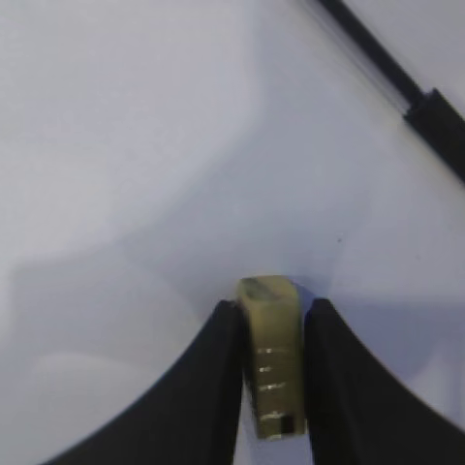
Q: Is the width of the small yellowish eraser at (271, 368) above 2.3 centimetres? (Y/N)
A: N
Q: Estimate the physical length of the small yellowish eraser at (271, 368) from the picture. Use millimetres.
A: I'd guess 36 millimetres.
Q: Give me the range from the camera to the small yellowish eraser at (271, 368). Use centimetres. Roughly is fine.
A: Around 10 centimetres.
